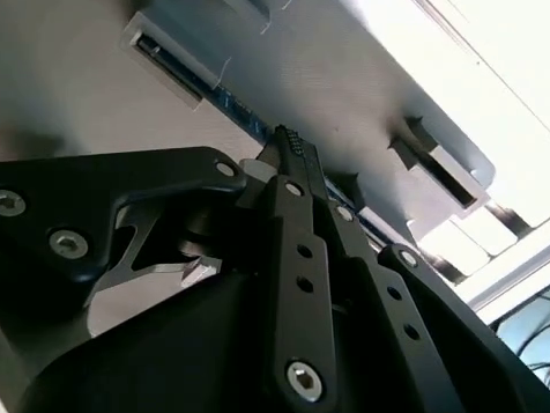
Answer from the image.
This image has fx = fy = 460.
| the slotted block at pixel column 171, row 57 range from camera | 15.3 centimetres |
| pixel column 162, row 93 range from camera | 18.1 centimetres |
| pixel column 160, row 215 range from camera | 10.2 centimetres |
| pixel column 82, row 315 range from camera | 7.6 centimetres |
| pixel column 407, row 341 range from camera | 8.2 centimetres |
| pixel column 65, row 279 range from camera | 6.8 centimetres |
